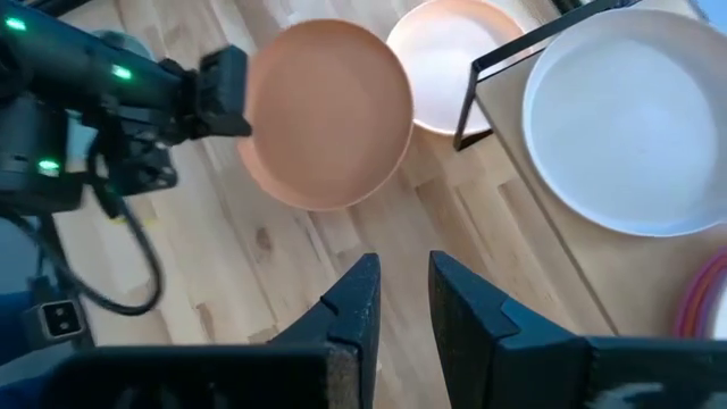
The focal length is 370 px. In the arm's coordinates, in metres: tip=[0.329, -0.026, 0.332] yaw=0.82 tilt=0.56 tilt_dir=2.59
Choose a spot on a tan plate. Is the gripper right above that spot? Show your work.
Tan plate: pixel (329, 114)
Where the gripper would land: (414, 273)
Error right in the image ≈ -0.083 m
Error up in the image ≈ 0.162 m
Image right, in the arm's axes = (cos(yaw), sin(yaw)) = (cos(0.82), sin(0.82)) = (0.682, 0.731)
Image up, in the arm's axes = (-sin(yaw), cos(yaw)) = (-0.731, 0.682)
Move = error right × image right + error up × image up = -0.083 × (0.682, 0.731) + 0.162 × (-0.731, 0.682) = (-0.175, 0.050) m
Target = tip + move = (0.329, -0.026) + (-0.175, 0.050) = (0.154, 0.024) m
Length of the move = √((-0.175)² + 0.050²) = 0.182 m
Lined up (within 0.02 m)? 0.182 ≥ 0.02, so no
